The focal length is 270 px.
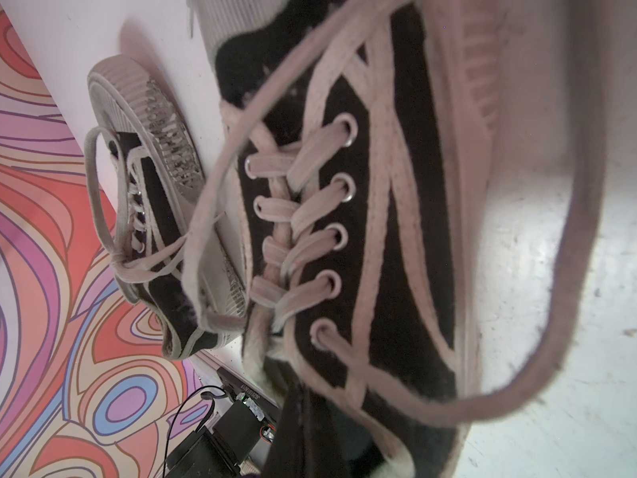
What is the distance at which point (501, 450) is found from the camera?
160 millimetres

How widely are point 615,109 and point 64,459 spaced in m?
0.817

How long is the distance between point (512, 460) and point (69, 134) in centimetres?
70.4

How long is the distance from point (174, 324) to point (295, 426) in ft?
0.632

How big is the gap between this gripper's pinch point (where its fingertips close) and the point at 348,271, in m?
0.043

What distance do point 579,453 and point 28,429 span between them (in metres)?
0.742

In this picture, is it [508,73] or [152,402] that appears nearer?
[508,73]

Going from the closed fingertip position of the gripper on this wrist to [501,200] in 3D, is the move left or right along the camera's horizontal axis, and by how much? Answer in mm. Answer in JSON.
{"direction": "right", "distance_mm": 71}

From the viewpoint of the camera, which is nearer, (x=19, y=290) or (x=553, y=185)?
(x=553, y=185)

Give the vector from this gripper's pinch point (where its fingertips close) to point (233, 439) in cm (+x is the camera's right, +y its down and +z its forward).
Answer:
(-12.1, 21.9, 28.5)

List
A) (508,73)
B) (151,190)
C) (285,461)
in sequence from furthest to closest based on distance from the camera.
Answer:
(151,190)
(508,73)
(285,461)

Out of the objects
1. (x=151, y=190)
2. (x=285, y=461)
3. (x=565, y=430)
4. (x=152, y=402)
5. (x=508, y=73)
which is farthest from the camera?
(x=152, y=402)

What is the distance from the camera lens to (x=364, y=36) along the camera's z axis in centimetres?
7.2

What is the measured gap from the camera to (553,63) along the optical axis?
79 millimetres

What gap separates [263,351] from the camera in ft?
0.329

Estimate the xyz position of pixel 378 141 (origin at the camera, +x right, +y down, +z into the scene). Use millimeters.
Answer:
(18, -27, 82)

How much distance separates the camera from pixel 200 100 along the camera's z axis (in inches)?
7.29

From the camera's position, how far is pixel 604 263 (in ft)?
0.306

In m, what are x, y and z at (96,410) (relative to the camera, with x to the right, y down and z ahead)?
(-0.448, 0.321, 0.519)

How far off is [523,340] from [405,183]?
0.093m

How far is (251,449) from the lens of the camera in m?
0.400

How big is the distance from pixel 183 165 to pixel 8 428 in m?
0.593

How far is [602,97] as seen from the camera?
77 mm

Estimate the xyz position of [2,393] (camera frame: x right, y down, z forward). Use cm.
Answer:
(-52.8, 24.1, 42.3)

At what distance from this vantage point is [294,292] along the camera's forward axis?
9.2 cm

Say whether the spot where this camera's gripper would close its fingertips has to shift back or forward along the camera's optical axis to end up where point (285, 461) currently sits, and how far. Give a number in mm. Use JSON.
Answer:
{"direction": "back", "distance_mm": 35}

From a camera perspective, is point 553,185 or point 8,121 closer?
point 553,185
